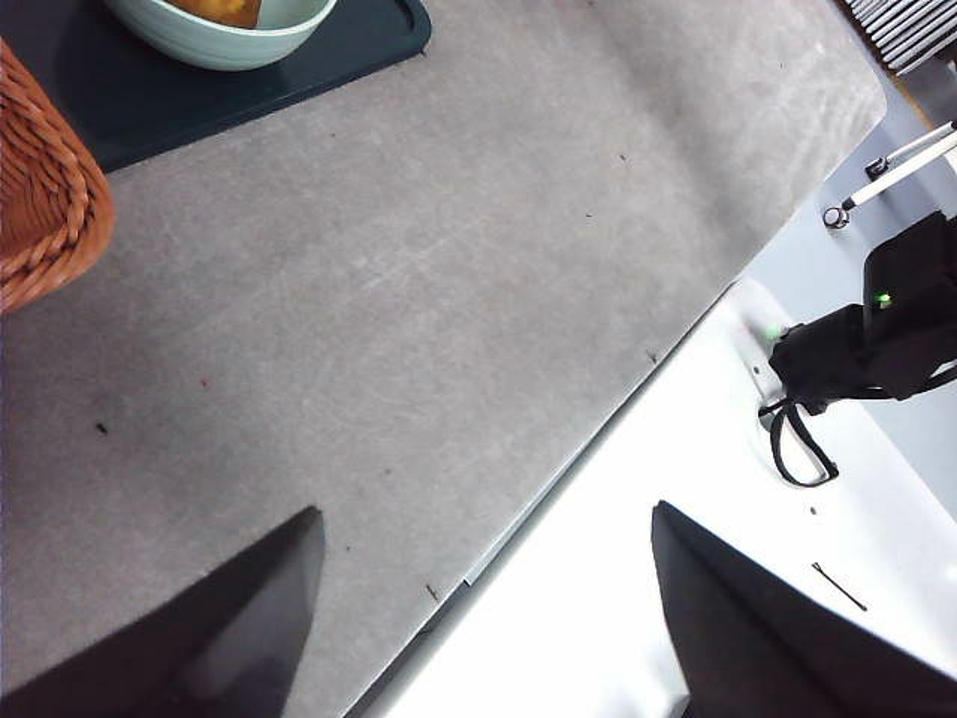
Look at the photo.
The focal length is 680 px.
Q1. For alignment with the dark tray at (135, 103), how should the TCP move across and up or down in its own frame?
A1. It's 16.9 cm left and 7.1 cm up in the gripper's frame.

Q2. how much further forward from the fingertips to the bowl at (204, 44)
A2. About 22.9 cm along the axis.

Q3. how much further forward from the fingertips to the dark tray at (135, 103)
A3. About 24.1 cm along the axis.

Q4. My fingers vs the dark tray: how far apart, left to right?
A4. That's 16.9 cm left.

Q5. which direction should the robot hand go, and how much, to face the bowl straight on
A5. Correction is 12.8 cm left and 9.6 cm up.

